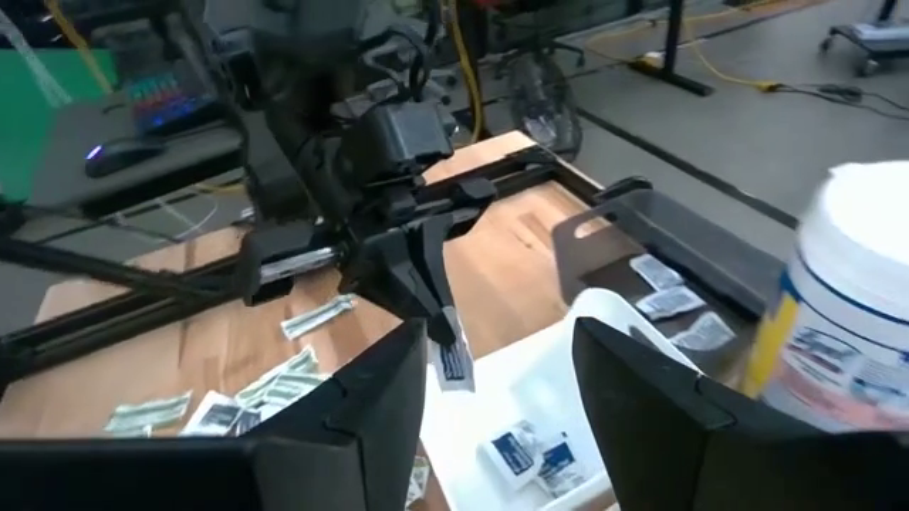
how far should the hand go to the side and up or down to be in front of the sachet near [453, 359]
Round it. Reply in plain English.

Go 2 cm to the left and 10 cm down.

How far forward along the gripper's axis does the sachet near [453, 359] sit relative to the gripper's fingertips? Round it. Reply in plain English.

About 14 cm.

